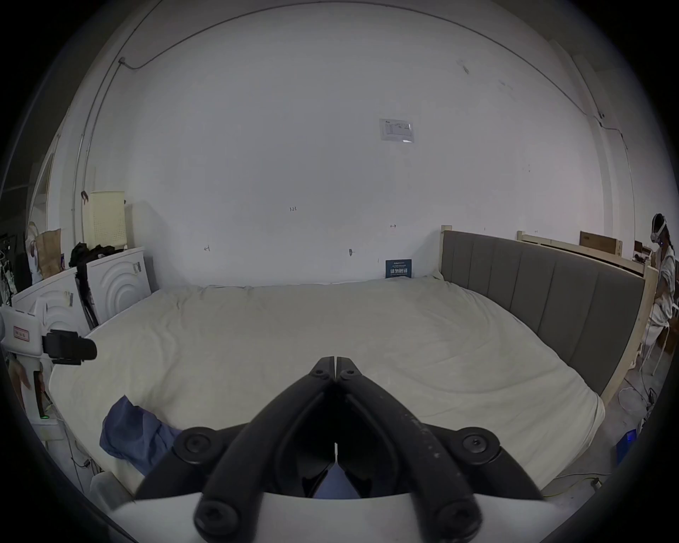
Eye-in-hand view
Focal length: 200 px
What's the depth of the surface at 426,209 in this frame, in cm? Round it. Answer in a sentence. The estimated depth of the surface at 426,209 from the camera is 117 centimetres.
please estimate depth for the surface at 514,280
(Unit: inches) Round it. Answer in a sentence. The camera is separated from the surface at 514,280 by 21 inches.
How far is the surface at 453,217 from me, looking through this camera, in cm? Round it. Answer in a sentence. Seen from the camera, the surface at 453,217 lies at a depth of 119 centimetres.
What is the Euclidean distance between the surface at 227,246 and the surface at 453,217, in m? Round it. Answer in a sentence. distance from the surface at 227,246 to the surface at 453,217 is roughly 1.52 metres
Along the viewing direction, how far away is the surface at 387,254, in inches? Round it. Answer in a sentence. The z-distance from the camera to the surface at 387,254 is 49 inches.
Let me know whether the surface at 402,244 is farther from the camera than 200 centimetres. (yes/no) no
